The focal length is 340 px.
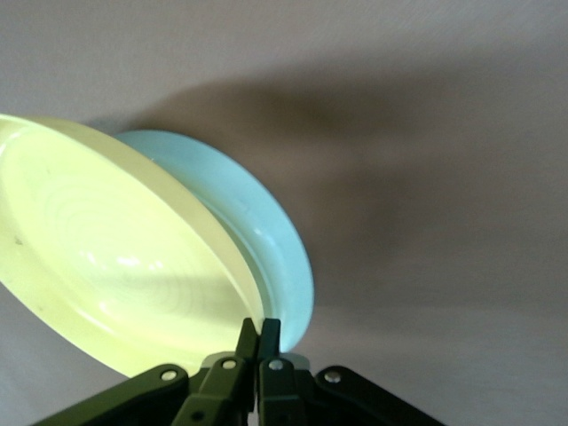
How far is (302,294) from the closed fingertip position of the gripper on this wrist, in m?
0.040

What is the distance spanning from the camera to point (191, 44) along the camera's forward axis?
0.167 m

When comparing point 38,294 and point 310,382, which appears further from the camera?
point 38,294

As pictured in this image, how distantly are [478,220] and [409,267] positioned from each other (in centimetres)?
4.1

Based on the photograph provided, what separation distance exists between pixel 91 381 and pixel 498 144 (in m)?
0.420

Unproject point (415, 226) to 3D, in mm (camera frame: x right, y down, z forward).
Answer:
(63, 6, 167)

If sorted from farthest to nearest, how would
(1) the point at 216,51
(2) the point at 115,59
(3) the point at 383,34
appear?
(2) the point at 115,59, (1) the point at 216,51, (3) the point at 383,34

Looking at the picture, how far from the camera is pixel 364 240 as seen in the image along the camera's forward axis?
7.09 inches

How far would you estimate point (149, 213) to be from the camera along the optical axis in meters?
0.162

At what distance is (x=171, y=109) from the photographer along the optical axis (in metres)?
0.187

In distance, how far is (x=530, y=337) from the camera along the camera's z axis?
170mm

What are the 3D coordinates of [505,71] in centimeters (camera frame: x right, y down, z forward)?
(8.3, -5.4, 12.9)

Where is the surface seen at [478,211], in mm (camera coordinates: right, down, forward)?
(87, -1, 154)

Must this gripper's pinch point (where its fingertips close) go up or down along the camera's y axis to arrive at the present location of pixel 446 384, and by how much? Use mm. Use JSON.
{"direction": "down", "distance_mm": 41}

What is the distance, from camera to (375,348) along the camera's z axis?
0.682ft

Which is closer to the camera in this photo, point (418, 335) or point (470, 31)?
point (470, 31)

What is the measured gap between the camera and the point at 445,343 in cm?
19.0

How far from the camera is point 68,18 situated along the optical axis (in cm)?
18.4

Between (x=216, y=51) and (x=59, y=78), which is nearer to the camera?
(x=216, y=51)

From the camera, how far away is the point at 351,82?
5.90 inches

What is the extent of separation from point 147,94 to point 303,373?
162 millimetres

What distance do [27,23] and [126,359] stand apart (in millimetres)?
207

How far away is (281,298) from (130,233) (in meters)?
0.085

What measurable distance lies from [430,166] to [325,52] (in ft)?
0.224

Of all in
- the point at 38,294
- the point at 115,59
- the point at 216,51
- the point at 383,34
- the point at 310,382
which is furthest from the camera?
the point at 38,294

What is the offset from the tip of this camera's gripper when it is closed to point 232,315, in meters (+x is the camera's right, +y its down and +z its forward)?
(-0.017, -0.006, 0.018)

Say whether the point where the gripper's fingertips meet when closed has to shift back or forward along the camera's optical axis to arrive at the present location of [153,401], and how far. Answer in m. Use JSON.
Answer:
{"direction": "back", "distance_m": 0.064}
